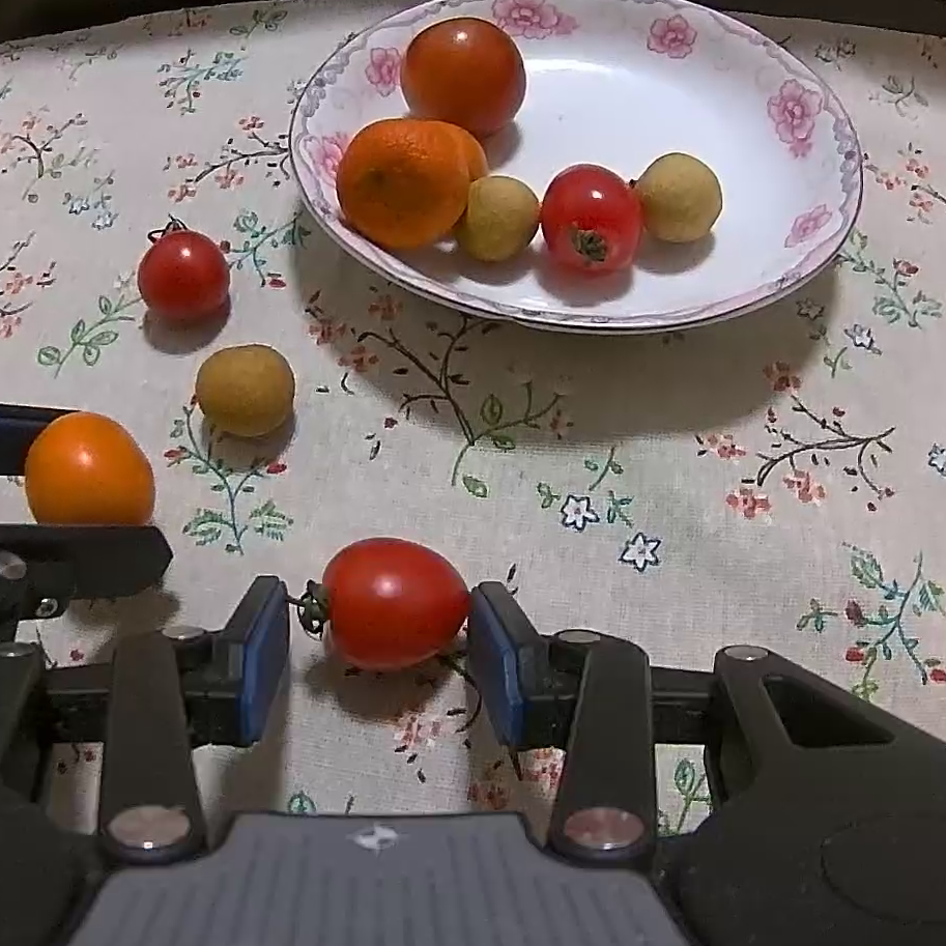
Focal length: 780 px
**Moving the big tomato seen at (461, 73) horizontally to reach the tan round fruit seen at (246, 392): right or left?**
left

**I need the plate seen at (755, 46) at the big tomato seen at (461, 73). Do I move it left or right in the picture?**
left

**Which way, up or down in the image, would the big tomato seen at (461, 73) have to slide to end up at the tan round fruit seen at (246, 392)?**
down

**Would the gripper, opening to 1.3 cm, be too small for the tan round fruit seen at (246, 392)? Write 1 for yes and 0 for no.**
1

